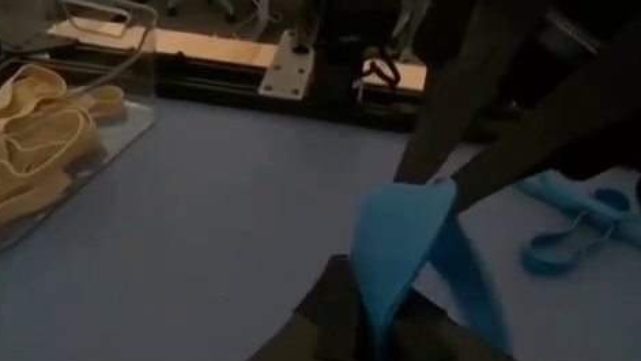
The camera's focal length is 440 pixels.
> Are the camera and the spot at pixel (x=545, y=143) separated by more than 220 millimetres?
no
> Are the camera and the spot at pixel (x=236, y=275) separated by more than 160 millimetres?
yes
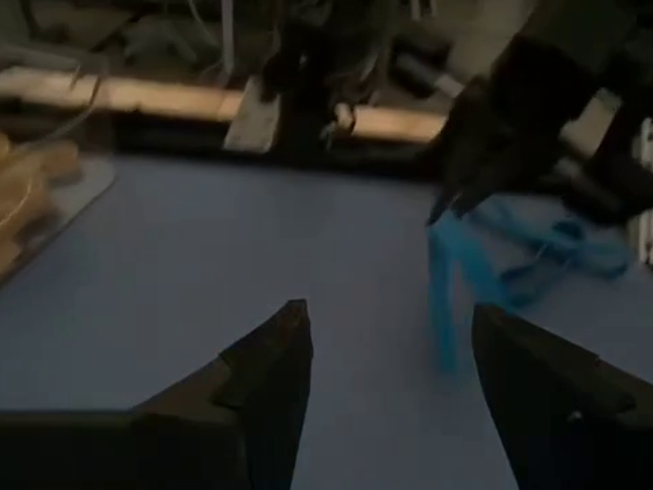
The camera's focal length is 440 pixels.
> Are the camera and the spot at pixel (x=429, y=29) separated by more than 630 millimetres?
no
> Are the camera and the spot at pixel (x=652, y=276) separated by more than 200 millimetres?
yes
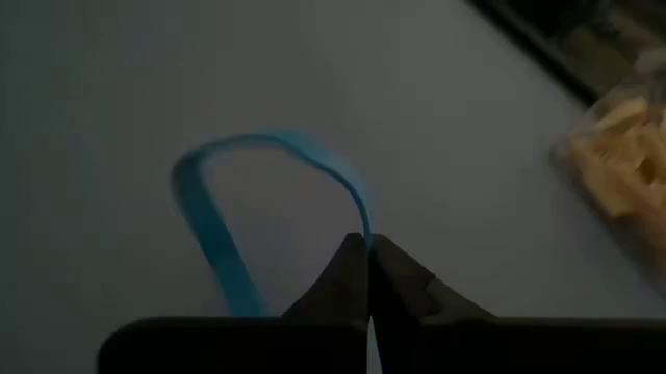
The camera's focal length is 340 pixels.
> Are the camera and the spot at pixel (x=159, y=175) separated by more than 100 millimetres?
yes
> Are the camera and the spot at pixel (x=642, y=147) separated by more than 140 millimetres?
yes
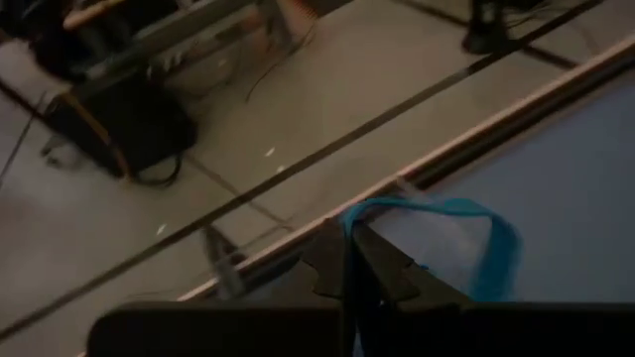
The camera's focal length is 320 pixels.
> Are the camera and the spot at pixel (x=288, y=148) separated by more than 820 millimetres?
yes
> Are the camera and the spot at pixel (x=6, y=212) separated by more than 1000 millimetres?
yes
